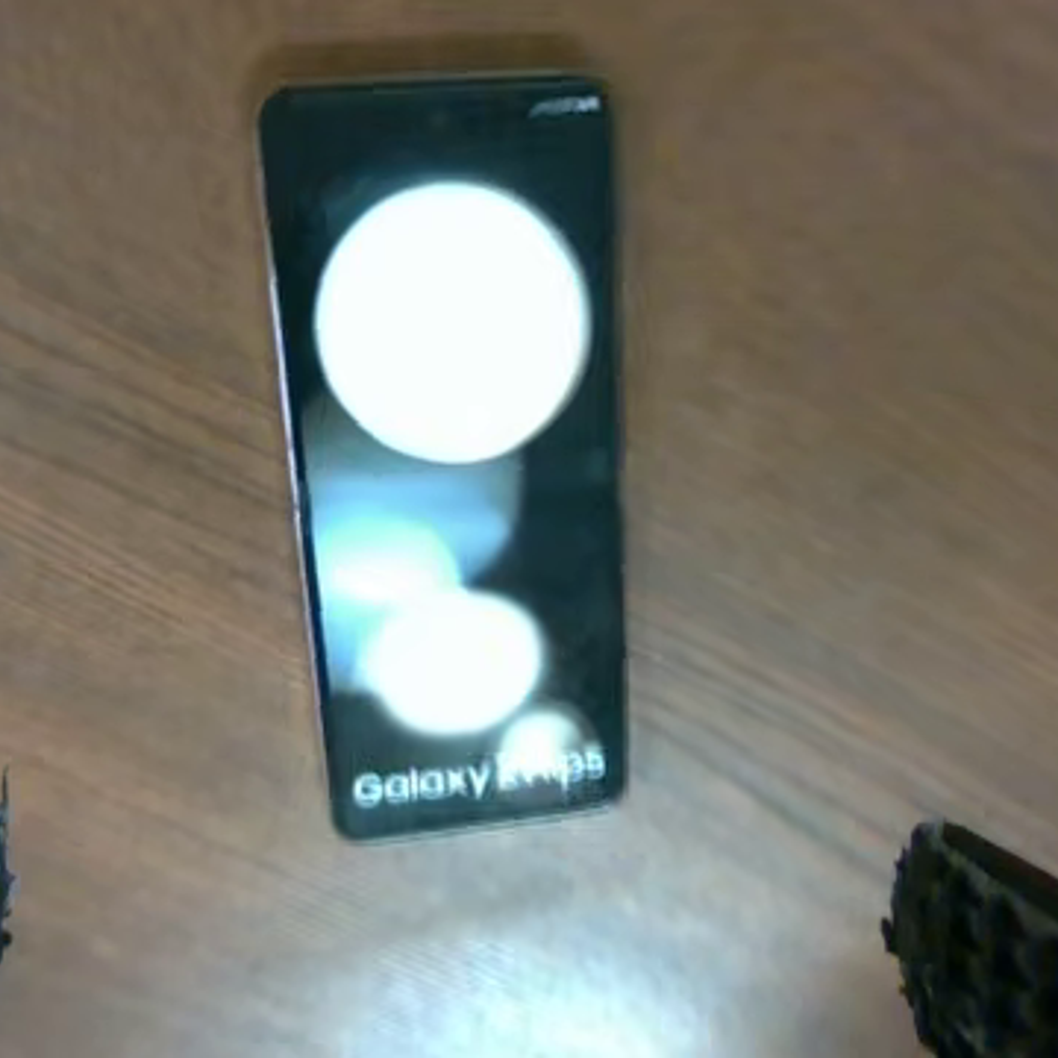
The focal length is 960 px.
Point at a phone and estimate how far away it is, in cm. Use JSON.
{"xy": [439, 177], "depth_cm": 18.6}
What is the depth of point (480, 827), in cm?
22.8
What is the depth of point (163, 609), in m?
0.206
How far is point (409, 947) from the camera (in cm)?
23.6
